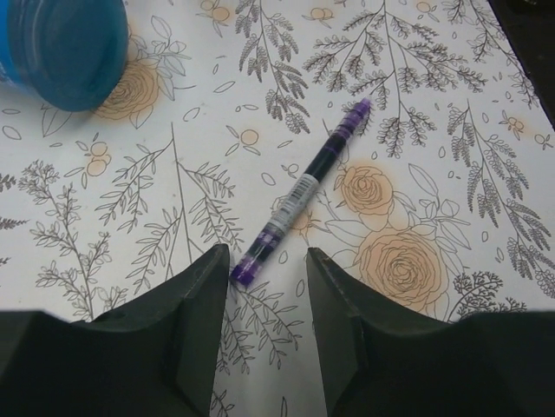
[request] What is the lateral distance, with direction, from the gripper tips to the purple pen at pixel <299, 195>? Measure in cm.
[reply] 1.5 cm to the right
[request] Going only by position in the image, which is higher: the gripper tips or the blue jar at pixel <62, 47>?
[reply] the blue jar at pixel <62, 47>
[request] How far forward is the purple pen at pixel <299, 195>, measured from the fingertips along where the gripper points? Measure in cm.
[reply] about 2.5 cm
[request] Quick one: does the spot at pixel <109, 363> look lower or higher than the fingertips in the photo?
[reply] lower
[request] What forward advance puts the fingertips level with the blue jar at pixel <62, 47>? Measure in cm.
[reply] about 6.1 cm
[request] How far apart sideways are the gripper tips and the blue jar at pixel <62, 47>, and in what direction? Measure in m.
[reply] 0.086 m to the left
